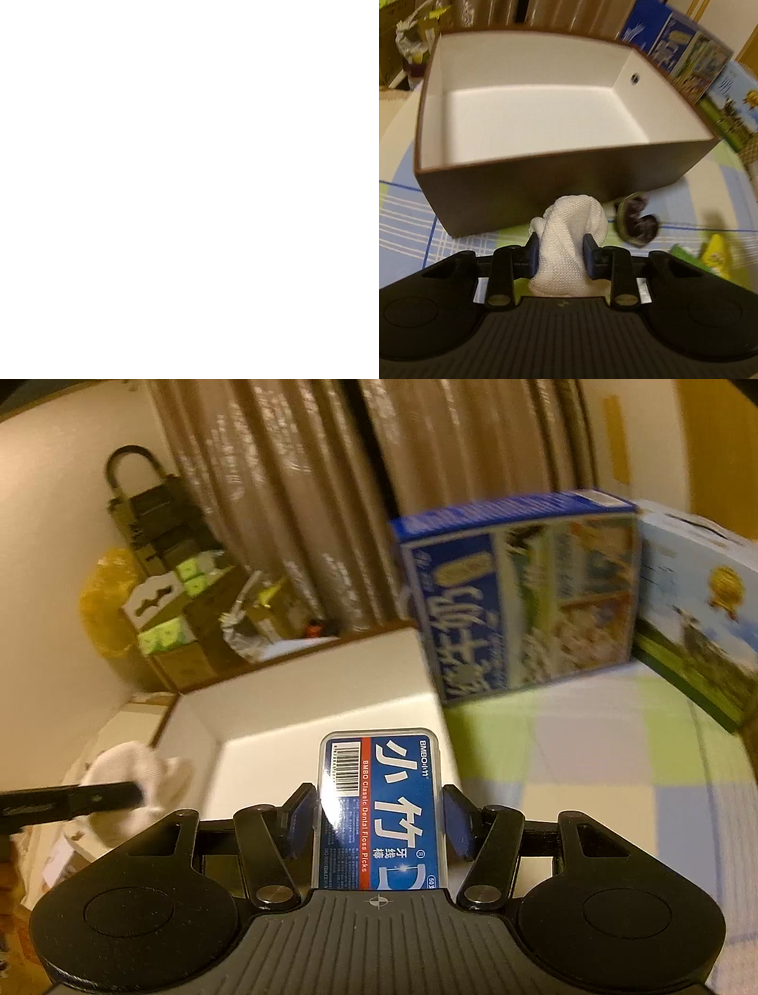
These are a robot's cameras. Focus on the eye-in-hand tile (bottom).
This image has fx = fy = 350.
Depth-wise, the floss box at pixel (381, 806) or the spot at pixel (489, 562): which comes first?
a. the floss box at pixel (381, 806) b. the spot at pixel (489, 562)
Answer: a
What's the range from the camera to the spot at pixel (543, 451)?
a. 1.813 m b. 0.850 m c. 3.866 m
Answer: b
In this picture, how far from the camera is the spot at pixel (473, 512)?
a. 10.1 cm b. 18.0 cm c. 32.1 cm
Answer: c
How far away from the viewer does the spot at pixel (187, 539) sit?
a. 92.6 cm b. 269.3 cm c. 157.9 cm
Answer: c
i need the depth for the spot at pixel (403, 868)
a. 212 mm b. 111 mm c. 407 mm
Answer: b
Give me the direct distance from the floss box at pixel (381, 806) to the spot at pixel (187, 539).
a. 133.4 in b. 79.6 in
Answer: b
